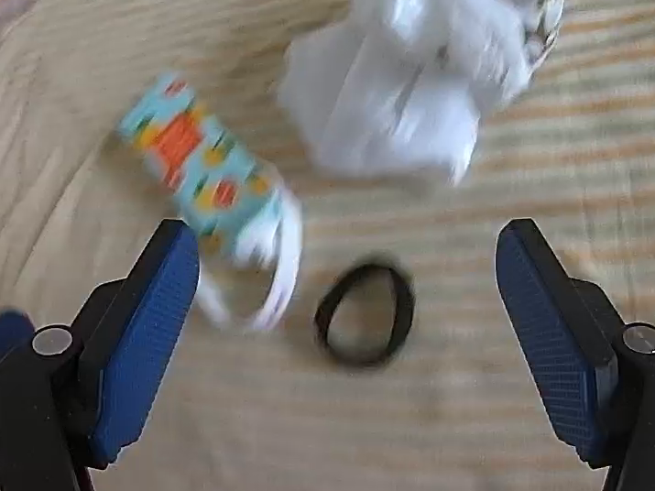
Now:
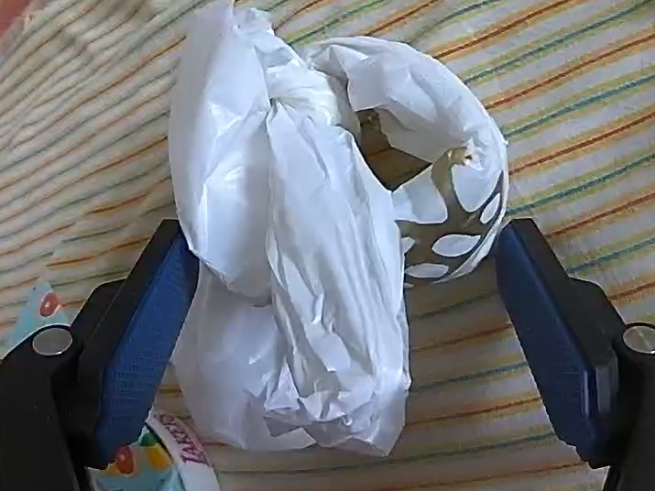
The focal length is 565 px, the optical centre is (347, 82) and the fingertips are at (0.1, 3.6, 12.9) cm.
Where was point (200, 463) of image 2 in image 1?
[296, 195]
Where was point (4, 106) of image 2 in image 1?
out of view
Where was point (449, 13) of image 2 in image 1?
out of view
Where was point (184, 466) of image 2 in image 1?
[284, 189]
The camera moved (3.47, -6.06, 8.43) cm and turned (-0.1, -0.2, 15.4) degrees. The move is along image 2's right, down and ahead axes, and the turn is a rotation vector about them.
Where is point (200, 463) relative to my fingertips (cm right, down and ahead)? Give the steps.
In image 1: (296, 195)
Lens distortion: too large to triangulate
Estimated depth ≈ 13.4 cm
Right of the camera ≈ -4.3 cm
Down from the camera ≈ 11.2 cm
From the fingertips = (right, down, depth) - fingertips = (-4.3, 11.2, 13.4) - (0.1, 3.6, 12.9) = (-4.4, 7.6, 0.5) cm
Between the fingers? no
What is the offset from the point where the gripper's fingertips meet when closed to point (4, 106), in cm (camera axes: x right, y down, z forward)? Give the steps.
In image 1: out of view, so can't triangulate
Estimated depth ≈ 26.9 cm
Right of the camera ≈ -18.9 cm
Down from the camera ≈ 1.3 cm
From the fingertips = (right, down, depth) - fingertips = (-18.9, 1.3, 26.9) - (0.1, 3.6, 12.9) = (-19.0, -2.3, 14.0) cm
Between the fingers? no
